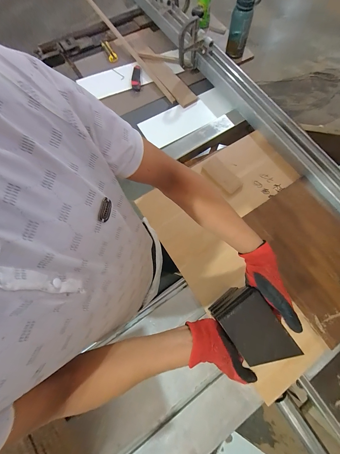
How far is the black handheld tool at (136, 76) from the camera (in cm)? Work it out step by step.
Edges: (136, 65), (136, 91)
True size across the view ≈ 12.3 cm
Size in the image = 91 - 65 = 26 px
Focal length ≈ 200 px
Distance = focal length × true size / size in the image = 200 × 12.3 / 26 = 94.6 cm
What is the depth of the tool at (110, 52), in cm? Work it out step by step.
Edges: (104, 41), (115, 62)
True size across the view ≈ 12.2 cm
Size in the image = √((115 - 104)² + (62 - 41)²) = 24 px
Distance = focal length × true size / size in the image = 200 × 12.2 / 24 = 101.7 cm
